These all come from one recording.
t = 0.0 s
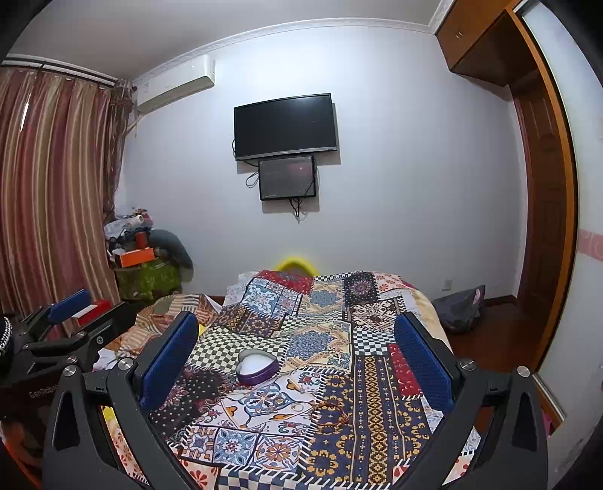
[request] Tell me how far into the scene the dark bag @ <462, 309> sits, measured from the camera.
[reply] 4.3 feet
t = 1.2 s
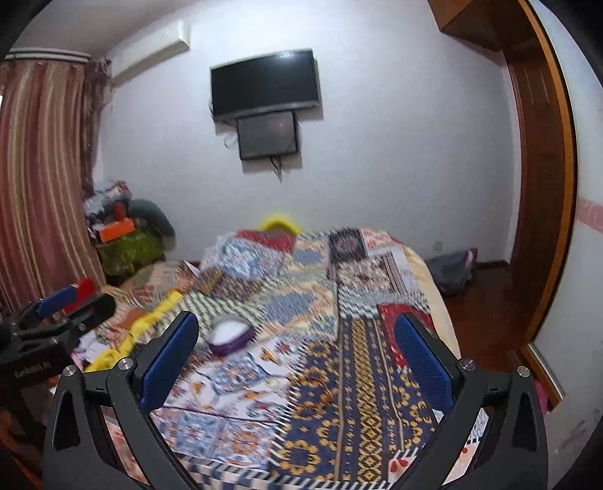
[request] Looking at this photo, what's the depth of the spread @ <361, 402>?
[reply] 0.8 feet
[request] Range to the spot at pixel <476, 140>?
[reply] 4.0 feet
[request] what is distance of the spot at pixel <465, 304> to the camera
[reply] 4.3 feet
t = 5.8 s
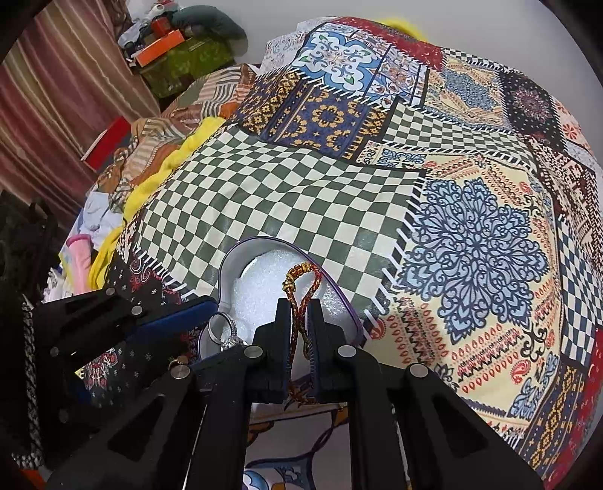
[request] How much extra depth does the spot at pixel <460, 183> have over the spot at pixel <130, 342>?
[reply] 0.2 feet
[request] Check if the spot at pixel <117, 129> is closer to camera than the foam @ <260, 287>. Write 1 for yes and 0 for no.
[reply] 0
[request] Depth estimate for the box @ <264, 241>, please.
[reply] 0.5 feet
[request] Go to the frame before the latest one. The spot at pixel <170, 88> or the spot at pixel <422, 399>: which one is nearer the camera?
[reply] the spot at pixel <422, 399>
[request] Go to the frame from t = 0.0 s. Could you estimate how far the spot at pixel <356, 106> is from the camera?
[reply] 4.7 feet
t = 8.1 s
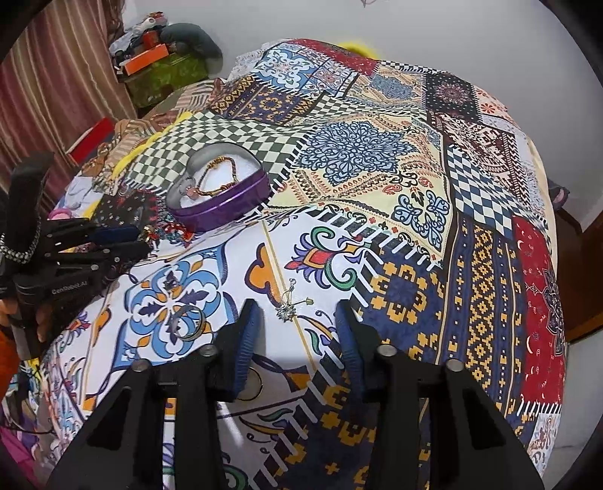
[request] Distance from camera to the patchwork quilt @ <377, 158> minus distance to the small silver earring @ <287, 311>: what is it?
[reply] 0.3 feet
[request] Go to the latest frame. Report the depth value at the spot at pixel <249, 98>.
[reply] 1.2 feet
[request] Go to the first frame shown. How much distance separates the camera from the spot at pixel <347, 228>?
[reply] 5.3 feet
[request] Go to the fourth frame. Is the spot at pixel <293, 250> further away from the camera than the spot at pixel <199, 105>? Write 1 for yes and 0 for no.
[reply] 0
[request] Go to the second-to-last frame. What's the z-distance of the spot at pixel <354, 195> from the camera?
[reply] 0.6 feet
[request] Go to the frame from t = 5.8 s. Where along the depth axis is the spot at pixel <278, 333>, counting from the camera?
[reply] 0.3 feet
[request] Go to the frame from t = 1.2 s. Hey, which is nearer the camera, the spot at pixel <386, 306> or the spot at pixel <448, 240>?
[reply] the spot at pixel <386, 306>
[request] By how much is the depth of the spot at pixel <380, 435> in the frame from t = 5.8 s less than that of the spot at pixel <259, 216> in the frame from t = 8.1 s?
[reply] 0.5 feet
